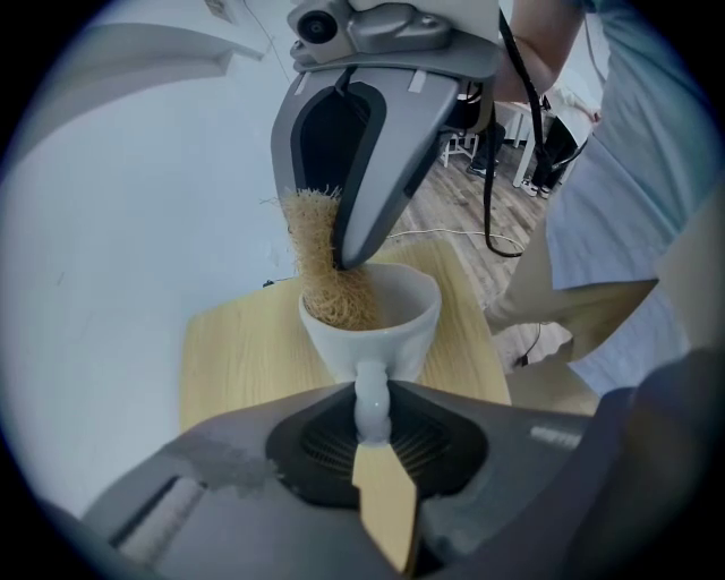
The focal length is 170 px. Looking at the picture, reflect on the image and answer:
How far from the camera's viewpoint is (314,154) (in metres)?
0.074

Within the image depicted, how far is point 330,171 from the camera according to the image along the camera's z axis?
87mm

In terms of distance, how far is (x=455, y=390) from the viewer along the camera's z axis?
0.154 m

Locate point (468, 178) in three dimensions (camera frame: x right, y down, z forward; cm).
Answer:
(81.1, -89.6, 108.3)

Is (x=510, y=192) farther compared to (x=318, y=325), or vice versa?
(x=510, y=192)

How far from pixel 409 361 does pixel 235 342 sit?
29.6 centimetres

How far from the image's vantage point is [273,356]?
0.225 metres

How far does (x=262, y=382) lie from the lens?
0.213m

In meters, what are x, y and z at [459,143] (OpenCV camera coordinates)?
(0.936, -1.487, 1.256)

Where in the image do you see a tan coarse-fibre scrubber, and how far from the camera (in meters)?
[323, 273], 0.087 meters

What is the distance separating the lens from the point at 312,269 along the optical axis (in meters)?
0.084

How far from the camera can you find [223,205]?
1.721 feet

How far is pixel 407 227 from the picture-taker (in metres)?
1.018

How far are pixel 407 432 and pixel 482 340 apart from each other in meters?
0.147

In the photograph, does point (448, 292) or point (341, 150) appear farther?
point (448, 292)

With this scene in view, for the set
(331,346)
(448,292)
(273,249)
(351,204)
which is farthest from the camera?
(273,249)

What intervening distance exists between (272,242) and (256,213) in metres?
0.175

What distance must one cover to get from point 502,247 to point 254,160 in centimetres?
151.3
